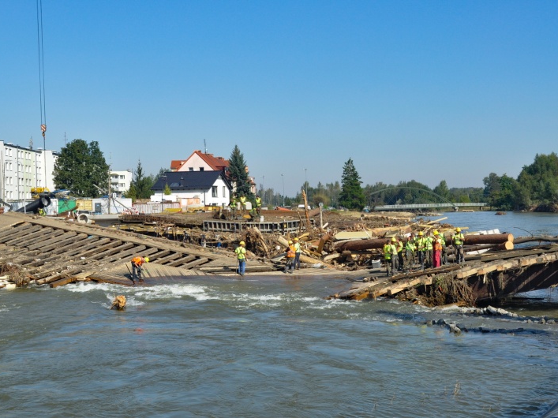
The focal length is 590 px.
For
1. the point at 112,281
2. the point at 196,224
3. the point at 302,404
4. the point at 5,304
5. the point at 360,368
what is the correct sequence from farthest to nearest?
the point at 196,224 > the point at 112,281 > the point at 5,304 > the point at 360,368 > the point at 302,404

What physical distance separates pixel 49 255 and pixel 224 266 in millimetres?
9235

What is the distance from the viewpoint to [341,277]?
26.5 meters

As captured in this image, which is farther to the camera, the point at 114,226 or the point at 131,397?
the point at 114,226

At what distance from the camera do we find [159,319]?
19071mm

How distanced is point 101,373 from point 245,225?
29009 mm

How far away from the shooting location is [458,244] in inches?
960

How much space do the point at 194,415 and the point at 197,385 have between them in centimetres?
163

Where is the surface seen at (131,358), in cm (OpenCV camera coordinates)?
(-361, 366, 1444)

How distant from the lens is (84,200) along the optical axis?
67.4 m

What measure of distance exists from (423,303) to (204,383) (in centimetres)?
1048

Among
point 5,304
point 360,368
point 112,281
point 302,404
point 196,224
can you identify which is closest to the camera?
point 302,404

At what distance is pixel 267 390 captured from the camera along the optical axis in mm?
12222

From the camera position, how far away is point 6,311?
2056 cm

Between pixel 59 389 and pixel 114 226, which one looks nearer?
pixel 59 389

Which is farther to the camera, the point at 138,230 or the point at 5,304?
the point at 138,230

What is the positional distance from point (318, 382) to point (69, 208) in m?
53.6

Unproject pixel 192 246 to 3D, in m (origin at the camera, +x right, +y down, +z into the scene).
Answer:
(-4.73, 2.07, 32.42)

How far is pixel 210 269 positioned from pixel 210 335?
1175 cm

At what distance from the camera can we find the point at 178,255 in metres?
30.3

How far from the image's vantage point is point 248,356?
14508 millimetres

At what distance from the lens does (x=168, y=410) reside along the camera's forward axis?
11.1 m

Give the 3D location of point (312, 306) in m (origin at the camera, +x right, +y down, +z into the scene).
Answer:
(1.19, 3.42, 20.61)
